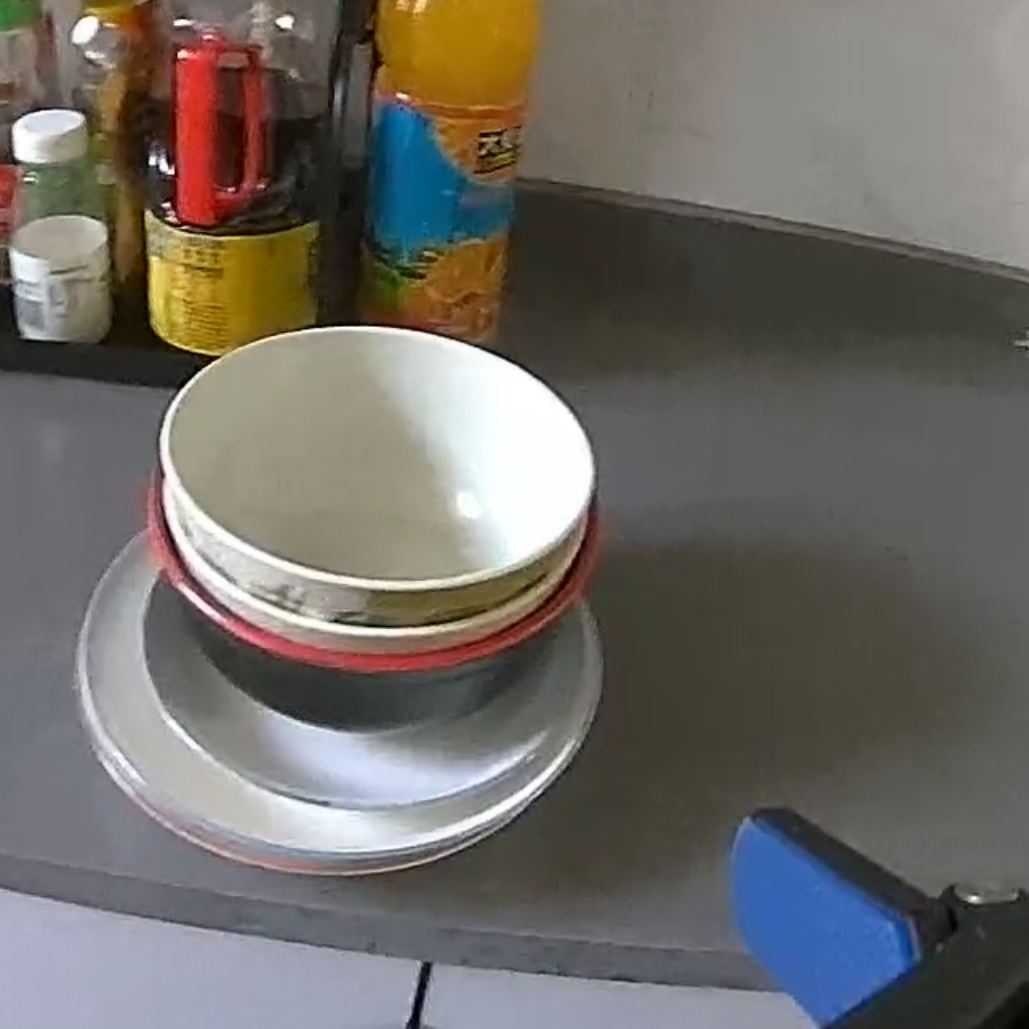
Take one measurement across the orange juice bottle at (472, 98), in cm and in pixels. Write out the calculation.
Physical size: about 7.7 cm
Endpoints: (378, 85), (525, 106)
Apparent size = sqrt((525 - 378)^2 + (106 - 85)^2) = 148 px
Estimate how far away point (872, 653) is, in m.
0.55
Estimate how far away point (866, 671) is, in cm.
54.1
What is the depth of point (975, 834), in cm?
46.9
